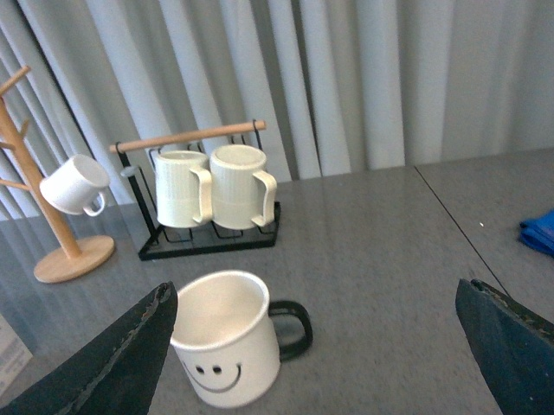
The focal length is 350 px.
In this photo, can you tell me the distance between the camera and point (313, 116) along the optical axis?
2.289 feet

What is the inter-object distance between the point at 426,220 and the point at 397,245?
77 millimetres

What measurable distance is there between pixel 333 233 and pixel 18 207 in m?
0.785

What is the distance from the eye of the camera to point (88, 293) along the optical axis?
19.96 inches

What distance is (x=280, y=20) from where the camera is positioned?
1.979 feet

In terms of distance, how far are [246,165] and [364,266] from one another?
0.663ft

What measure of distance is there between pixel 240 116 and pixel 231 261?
33.7 centimetres

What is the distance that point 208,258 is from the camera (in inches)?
21.04

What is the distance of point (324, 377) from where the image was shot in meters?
0.319

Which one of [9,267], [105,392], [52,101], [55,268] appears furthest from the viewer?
[52,101]

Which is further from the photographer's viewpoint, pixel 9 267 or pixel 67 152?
pixel 67 152

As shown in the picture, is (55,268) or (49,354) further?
(55,268)

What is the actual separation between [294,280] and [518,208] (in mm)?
350

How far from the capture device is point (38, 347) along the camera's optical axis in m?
0.422

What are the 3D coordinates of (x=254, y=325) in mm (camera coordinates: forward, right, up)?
(277, -18, -92)

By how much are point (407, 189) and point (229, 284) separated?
0.409 m

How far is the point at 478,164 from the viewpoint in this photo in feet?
2.149

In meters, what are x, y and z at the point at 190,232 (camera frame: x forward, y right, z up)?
(0.578, -0.145, -0.034)

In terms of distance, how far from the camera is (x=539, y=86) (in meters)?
0.654

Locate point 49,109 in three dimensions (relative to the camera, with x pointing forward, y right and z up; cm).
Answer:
(69.2, -46.2, 20.8)

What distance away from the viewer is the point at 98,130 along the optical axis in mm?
724

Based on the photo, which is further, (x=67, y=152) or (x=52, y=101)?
(x=67, y=152)

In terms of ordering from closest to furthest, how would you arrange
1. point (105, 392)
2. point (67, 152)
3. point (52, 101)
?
point (105, 392) < point (52, 101) < point (67, 152)
